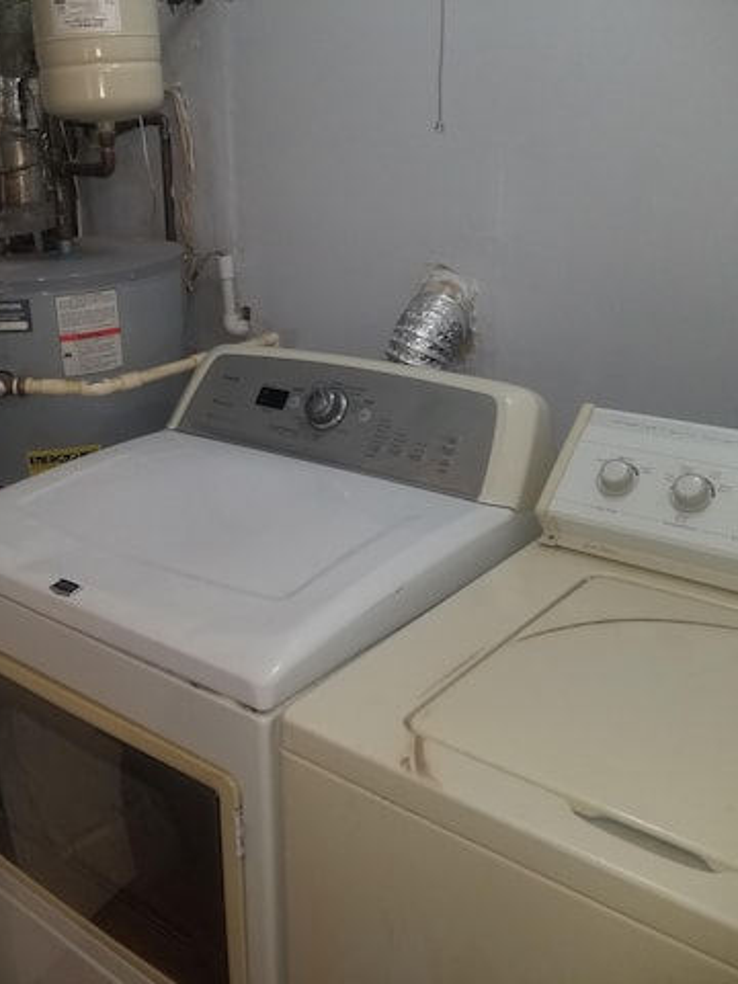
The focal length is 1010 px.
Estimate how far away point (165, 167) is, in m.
1.840
